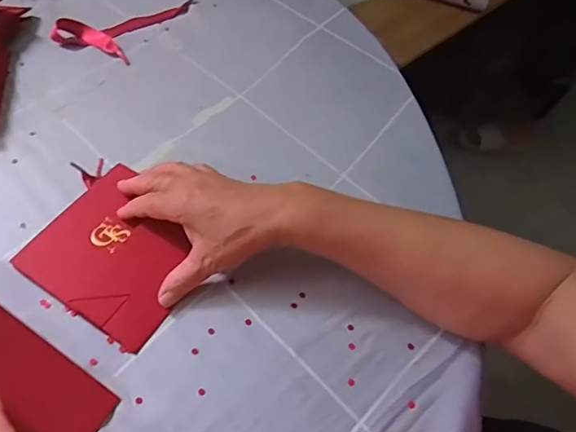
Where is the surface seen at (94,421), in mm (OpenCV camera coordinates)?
(-137, 146, 331)

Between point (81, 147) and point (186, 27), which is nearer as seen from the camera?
point (81, 147)

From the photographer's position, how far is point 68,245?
408mm

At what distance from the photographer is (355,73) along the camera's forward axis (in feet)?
1.987

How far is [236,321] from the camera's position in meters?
0.389

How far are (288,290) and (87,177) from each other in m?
0.222

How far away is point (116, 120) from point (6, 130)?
0.384 ft

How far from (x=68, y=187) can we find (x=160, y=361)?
0.207m

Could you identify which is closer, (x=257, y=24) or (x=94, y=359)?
(x=94, y=359)

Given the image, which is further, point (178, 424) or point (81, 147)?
point (81, 147)

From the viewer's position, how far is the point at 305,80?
595mm

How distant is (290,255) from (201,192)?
10.0cm

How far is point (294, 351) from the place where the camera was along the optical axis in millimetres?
379

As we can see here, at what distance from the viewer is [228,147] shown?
1.664 ft

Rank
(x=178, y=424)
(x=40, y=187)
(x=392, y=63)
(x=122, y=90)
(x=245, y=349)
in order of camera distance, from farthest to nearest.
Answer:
(x=392, y=63), (x=122, y=90), (x=40, y=187), (x=245, y=349), (x=178, y=424)

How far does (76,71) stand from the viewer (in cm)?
55.2

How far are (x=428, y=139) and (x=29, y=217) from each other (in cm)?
40.7

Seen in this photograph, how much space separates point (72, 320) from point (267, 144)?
0.255 metres

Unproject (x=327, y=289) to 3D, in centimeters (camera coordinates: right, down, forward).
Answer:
(3.3, 6.2, 41.1)

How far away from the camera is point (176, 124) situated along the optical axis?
524 millimetres

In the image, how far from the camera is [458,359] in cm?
39.2

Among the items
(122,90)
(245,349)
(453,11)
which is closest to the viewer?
(245,349)

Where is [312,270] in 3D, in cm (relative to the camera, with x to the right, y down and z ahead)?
(2.0, 4.7, 41.9)
